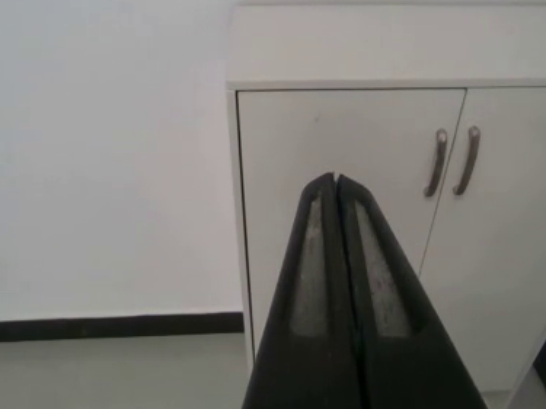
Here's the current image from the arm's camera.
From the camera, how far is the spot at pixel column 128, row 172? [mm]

833 mm.

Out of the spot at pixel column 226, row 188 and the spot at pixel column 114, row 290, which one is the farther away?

The spot at pixel column 114, row 290.

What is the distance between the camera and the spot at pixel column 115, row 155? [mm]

812 mm.

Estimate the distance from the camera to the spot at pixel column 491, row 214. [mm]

582 mm.

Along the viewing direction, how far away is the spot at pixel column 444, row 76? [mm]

467 mm.

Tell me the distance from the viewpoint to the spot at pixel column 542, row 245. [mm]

620 mm.

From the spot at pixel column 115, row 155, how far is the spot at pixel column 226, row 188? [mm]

193 mm.

